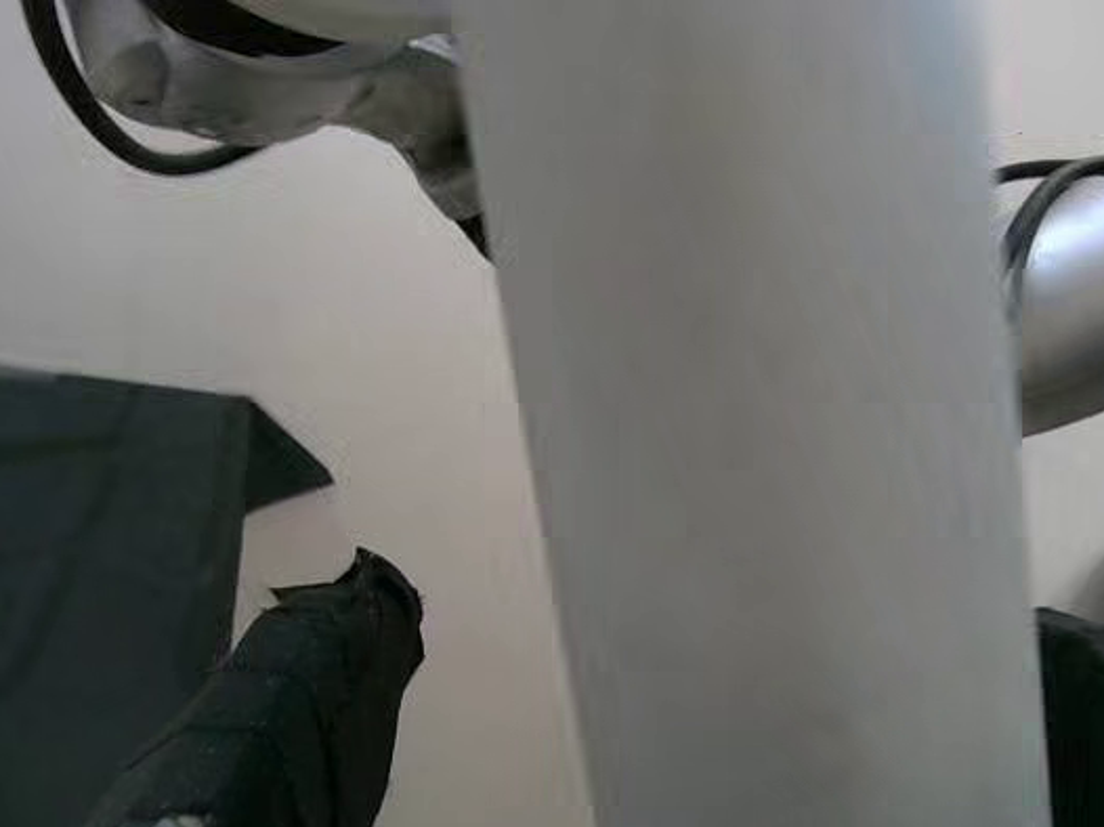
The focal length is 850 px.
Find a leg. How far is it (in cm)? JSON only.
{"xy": [767, 506], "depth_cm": 6.0}
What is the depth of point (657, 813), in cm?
6.8
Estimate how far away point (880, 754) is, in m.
0.06
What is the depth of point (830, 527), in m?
0.06
